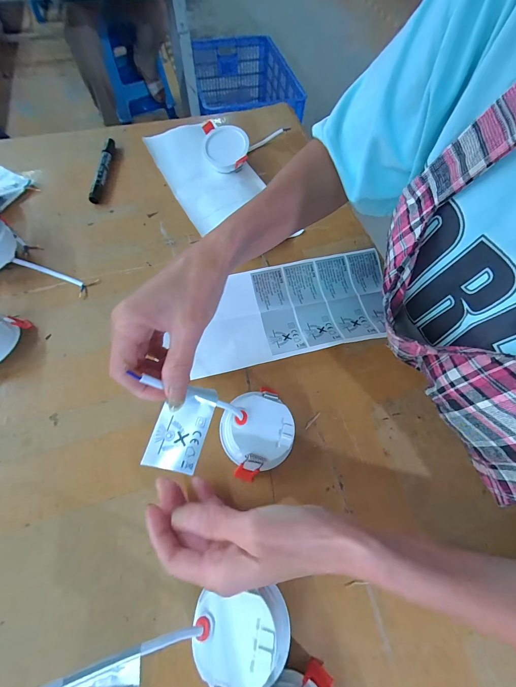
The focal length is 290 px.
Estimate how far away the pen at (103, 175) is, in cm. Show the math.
Edge pixels: (113, 139), (93, 204)
Actual span across the line of sight ~ 10.5 cm
Apparent span = sqrt((113 - 93)**2 + (204 - 139)**2) = 68 px
Distance = focal length * actual span / apparent span = 290 * 10.5 / 68 = 44.8 cm
